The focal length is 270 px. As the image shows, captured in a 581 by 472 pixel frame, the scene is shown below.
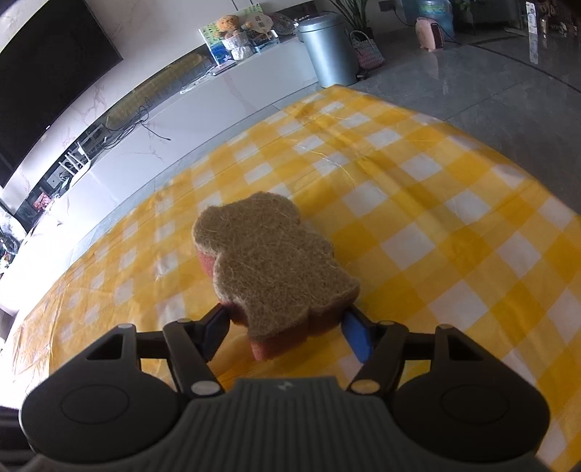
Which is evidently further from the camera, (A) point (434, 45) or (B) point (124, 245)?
(A) point (434, 45)

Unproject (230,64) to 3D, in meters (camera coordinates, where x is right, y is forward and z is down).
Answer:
(-0.307, 1.221, -0.982)

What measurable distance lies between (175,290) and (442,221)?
220mm

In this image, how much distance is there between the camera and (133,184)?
135.0 centimetres

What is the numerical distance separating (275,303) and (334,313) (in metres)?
0.027

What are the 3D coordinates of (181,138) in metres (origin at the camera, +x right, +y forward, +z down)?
(-0.562, 1.307, -0.573)

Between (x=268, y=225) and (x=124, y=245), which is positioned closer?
(x=268, y=225)

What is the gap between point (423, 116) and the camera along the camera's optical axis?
0.237 m

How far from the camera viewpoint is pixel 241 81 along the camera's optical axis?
1.233 m

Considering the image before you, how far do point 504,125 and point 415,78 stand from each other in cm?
56.2

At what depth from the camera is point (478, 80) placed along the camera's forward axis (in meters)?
0.904

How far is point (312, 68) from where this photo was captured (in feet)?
4.288

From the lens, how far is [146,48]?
1.070 metres

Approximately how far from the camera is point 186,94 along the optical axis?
1.176 metres

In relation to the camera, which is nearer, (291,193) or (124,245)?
(291,193)

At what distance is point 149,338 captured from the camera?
0.081m

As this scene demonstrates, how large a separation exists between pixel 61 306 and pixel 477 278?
485mm
